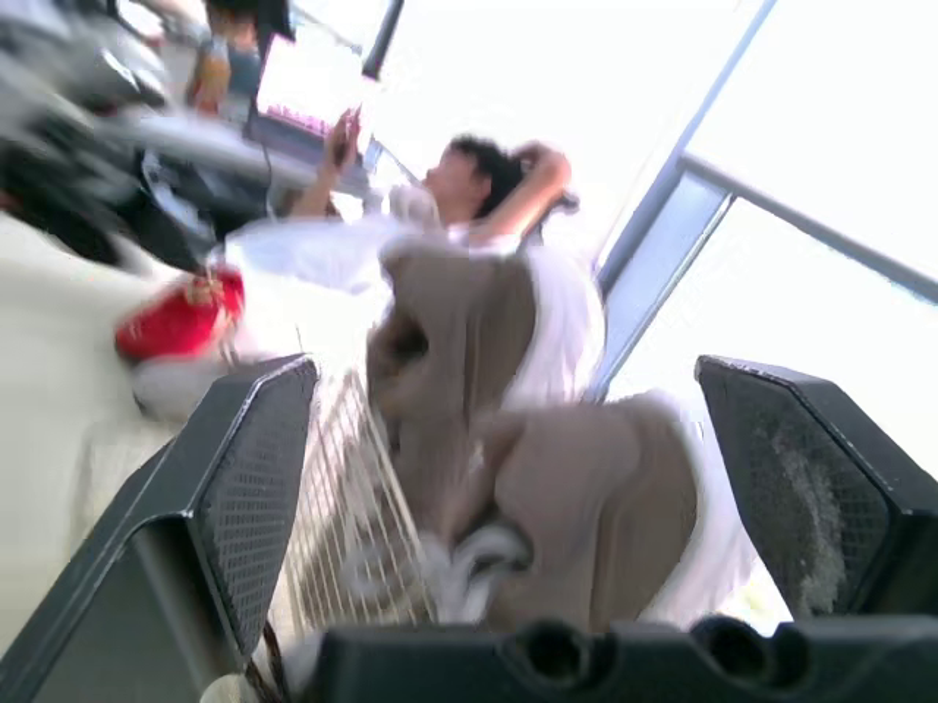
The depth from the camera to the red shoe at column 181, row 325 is 56.0 cm.
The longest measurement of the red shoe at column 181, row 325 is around 13.4 cm.
